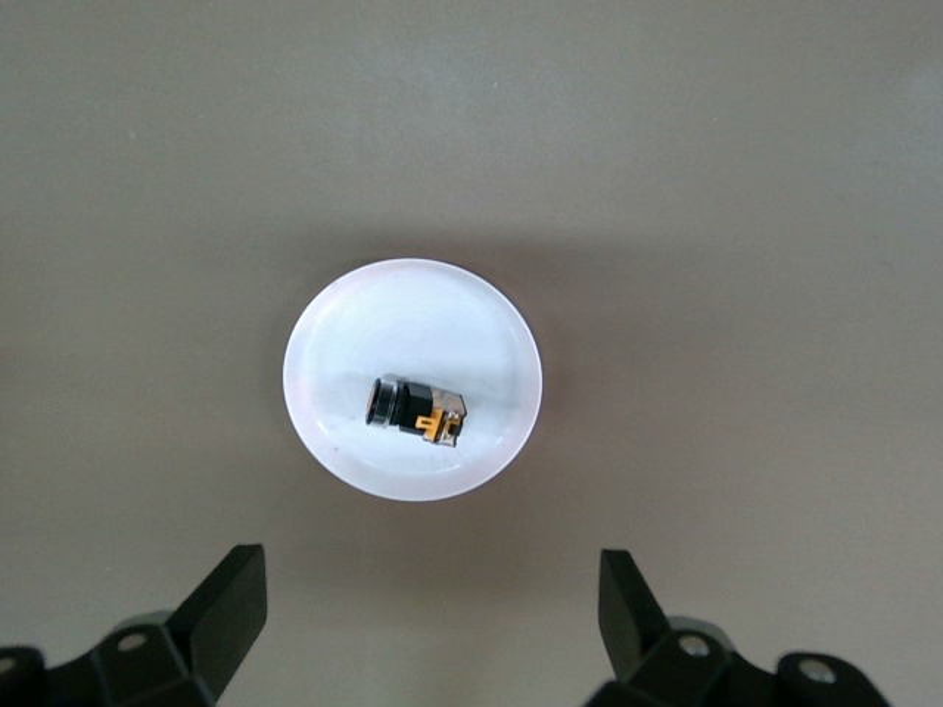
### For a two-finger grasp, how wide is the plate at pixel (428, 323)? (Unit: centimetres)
18.5 centimetres

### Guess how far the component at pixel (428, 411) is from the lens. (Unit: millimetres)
396 millimetres

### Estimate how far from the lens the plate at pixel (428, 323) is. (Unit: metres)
0.414 metres

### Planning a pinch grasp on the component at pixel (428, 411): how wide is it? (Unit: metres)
0.036 metres

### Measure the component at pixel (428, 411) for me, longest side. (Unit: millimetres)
67 millimetres

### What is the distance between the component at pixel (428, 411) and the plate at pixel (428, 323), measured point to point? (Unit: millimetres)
65 millimetres

